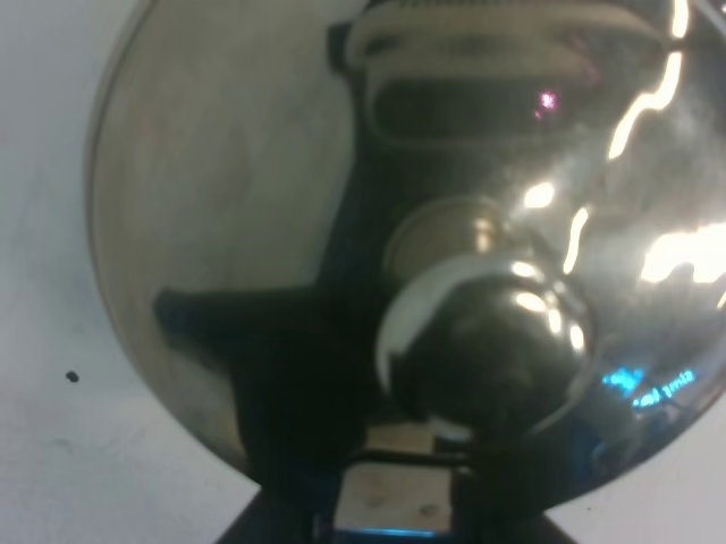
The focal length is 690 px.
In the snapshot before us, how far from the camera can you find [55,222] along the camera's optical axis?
16.5 centimetres

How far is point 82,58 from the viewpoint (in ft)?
0.50

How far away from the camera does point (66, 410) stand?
18.3 cm

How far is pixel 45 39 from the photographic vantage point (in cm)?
15.1

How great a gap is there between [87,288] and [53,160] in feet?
0.10

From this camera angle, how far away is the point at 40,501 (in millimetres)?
193

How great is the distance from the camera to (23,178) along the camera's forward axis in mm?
161

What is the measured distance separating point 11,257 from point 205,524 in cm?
9.1

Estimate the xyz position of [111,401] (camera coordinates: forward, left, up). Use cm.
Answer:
(18.3, 6.8, -3.3)

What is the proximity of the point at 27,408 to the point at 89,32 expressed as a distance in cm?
9.8

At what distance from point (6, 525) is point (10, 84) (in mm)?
122

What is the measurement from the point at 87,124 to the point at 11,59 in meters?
0.02

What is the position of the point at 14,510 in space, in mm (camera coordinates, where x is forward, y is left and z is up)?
(194, 99, -65)

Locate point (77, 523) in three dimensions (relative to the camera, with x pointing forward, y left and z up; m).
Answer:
(0.196, 0.082, -0.070)

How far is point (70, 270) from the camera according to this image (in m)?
0.17

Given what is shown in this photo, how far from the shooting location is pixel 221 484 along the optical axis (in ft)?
0.64

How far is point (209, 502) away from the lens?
0.20m
